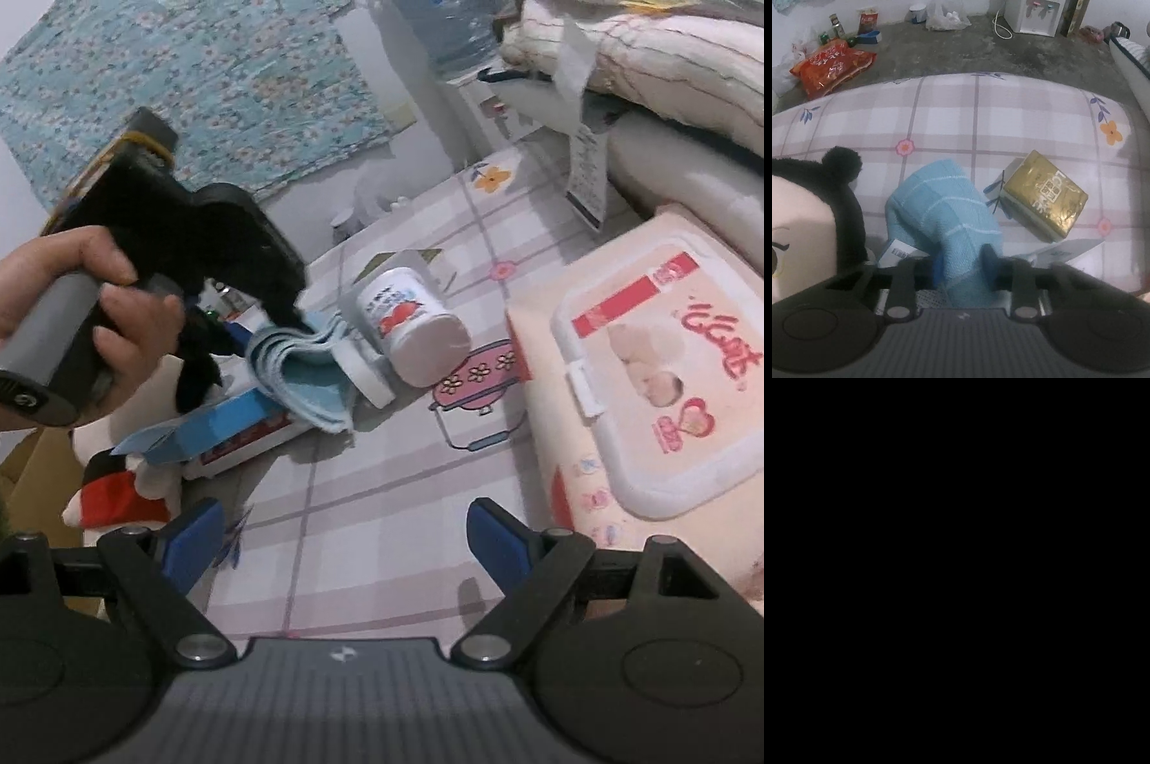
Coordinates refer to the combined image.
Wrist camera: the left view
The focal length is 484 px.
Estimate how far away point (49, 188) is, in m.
1.55
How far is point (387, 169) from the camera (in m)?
1.63
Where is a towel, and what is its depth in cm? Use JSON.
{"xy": [301, 367], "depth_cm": 29.2}
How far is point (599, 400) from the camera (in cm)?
14.6
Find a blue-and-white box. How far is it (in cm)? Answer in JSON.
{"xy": [234, 432], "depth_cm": 30.2}
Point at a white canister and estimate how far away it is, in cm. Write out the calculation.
Position in the image: (415, 322)
Opposite edges: (383, 350), (439, 300)
Size in pixels = √((439 − 383)² + (350 − 300)²) = 75 px
True size ≈ 4.2 cm
Depth = focal length × true size / size in pixels = 484 × 4.2 / 75 = 27.1 cm
